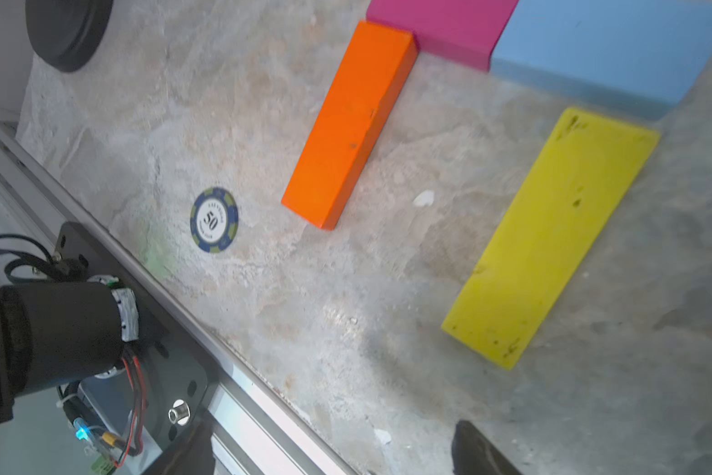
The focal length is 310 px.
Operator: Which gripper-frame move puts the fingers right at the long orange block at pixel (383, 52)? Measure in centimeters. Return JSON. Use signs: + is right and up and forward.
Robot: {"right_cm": 2.3, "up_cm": 10.4, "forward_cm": 10.1}
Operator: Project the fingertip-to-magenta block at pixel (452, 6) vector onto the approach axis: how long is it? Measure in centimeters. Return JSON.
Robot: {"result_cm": 9.4}
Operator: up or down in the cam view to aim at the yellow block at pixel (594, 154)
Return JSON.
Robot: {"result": "up"}
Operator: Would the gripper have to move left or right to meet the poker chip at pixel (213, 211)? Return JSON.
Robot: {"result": "left"}
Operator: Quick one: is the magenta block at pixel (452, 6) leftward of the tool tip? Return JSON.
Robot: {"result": false}
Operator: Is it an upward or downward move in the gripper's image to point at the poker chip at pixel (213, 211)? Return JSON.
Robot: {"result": "up"}
